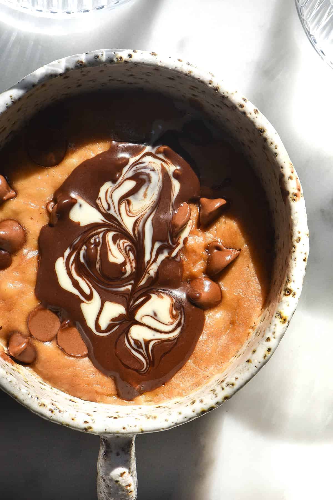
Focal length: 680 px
The width of the white cream swirl near (123, 252) is 3.0 cm.
The true length of the white cream swirl near (123, 252), not its pixel size, is 5.9 cm.
End to end, the chocolate sauce swirl near (123, 264) spans about 7.0 cm.
Relative to the camera, the chocolate chip near (46, 146) sits at a depth of 19.0 cm.
The physical width of the chocolate sauce swirl near (123, 264) comes out to 3.9 cm.
Side to side, the width of the chocolate chip near (46, 146) is about 1.1 cm.
